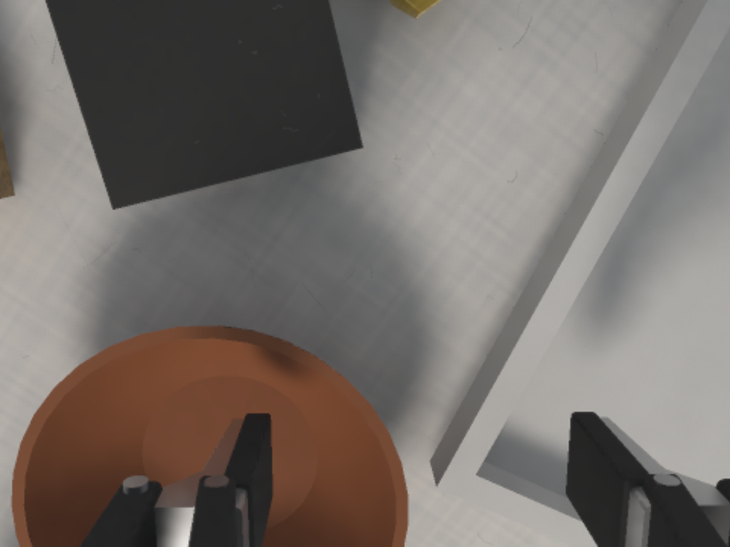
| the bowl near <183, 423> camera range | 0.189 metres |
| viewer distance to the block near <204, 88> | 0.125 metres |
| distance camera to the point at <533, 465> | 0.196 metres |
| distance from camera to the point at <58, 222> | 0.180 metres |
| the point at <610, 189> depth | 0.168 metres |
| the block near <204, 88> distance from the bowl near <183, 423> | 0.102 metres |
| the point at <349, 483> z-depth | 0.187 metres |
